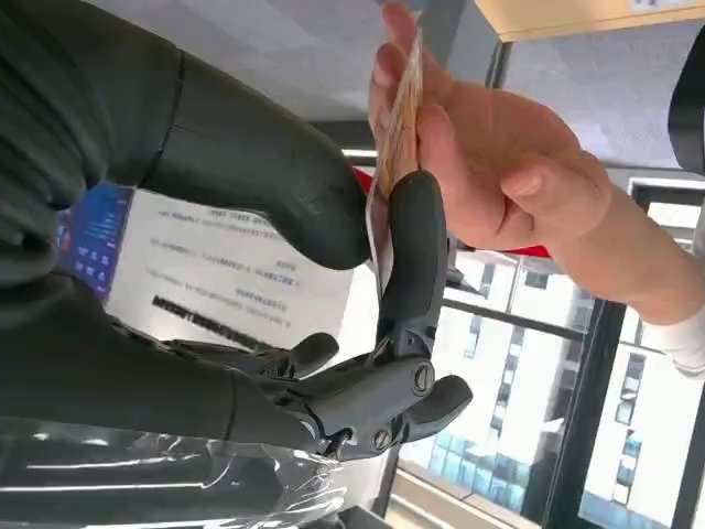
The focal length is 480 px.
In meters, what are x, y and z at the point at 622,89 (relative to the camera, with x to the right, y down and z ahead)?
(1.206, -0.780, 2.031)

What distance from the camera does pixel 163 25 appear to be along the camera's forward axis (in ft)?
8.79

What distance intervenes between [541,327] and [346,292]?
58.82 inches

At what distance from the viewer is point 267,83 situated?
3147 mm

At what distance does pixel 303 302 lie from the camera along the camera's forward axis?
355.6cm

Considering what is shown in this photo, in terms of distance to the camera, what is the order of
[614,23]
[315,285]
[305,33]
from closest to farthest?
[614,23], [305,33], [315,285]

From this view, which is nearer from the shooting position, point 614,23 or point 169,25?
point 614,23

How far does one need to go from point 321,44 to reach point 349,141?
1.12m

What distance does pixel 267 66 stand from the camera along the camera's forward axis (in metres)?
2.87

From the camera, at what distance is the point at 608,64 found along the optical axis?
1883mm

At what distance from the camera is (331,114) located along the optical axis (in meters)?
3.45

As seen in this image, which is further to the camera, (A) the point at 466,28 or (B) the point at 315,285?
(B) the point at 315,285

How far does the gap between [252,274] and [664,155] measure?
295.6 cm

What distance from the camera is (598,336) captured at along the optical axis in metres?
2.89

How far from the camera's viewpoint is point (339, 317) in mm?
3367

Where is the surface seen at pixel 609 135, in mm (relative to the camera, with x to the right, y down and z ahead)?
(1410, -710, 2504)

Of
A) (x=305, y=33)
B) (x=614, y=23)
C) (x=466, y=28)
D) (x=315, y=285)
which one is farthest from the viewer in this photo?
(x=315, y=285)

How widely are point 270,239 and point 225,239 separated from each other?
513 mm

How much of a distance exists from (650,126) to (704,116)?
1857mm

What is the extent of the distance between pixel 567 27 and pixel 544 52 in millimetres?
1700

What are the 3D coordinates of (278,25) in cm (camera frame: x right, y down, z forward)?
(-35.7, -115.9, 234.6)

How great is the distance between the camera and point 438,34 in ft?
4.11

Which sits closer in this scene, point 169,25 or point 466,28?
point 466,28
